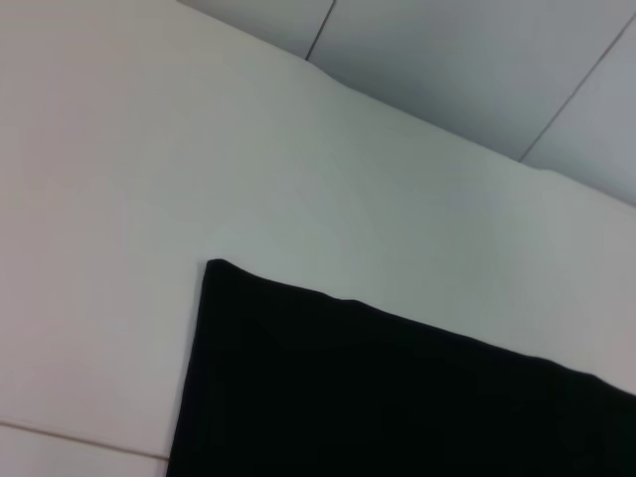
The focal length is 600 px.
what depth is the spot at (593, 442) at
0.436 m
what depth is the spot at (539, 365) at
0.480 m
what depth is the spot at (42, 450) at
0.273 m
what depth is the spot at (136, 224) at
0.410 m
what depth is the spot at (281, 429) at
0.333 m
what depth is the spot at (565, 225) at
0.723 m
Could you estimate how far the spot at (40, 128) is from the camera?
0.443 m
